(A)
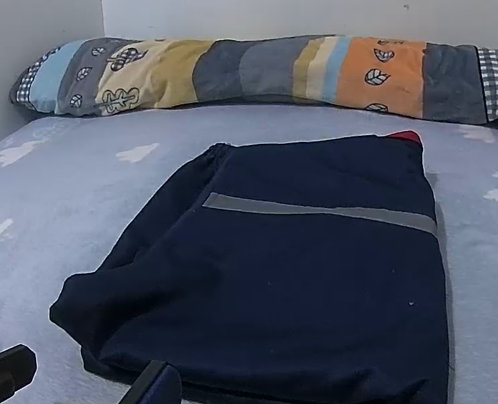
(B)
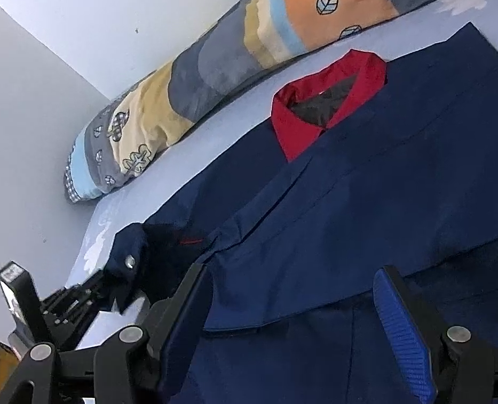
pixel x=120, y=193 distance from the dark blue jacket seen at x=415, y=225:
85.8 cm
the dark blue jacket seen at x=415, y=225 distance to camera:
22.4 cm
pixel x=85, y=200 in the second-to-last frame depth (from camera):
55.9 cm
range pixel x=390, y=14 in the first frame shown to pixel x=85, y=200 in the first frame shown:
104.7 cm
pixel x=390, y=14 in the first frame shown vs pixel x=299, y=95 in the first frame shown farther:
Pixel x=390, y=14 in the first frame shown
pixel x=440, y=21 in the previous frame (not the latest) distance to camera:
109.5 cm
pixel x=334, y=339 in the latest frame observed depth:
23.0 cm
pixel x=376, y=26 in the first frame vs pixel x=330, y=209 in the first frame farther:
Pixel x=376, y=26 in the first frame
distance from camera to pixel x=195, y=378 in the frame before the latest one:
24.5 cm
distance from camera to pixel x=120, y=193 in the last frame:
91.7 cm
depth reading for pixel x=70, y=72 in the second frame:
118.6 cm
